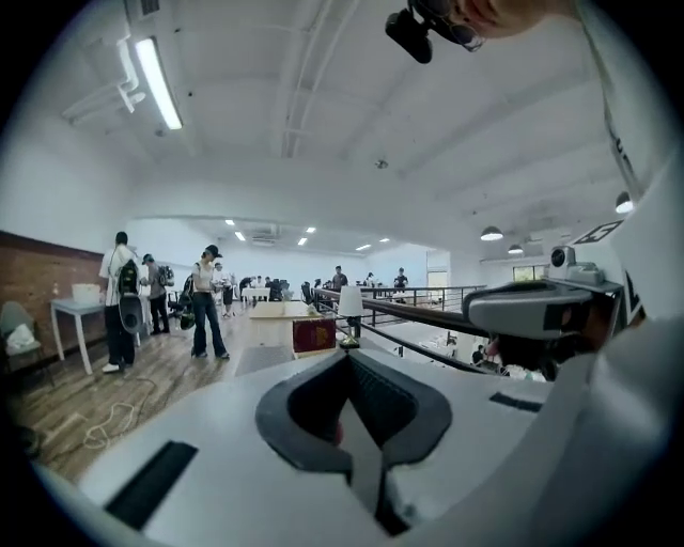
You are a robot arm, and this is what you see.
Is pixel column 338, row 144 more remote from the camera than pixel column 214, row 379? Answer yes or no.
Yes.

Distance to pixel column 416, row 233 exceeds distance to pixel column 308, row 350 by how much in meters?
Around 3.00 metres.

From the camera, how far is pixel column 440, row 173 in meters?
Around 2.92 metres.

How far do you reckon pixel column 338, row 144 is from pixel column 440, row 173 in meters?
Around 2.29 metres.

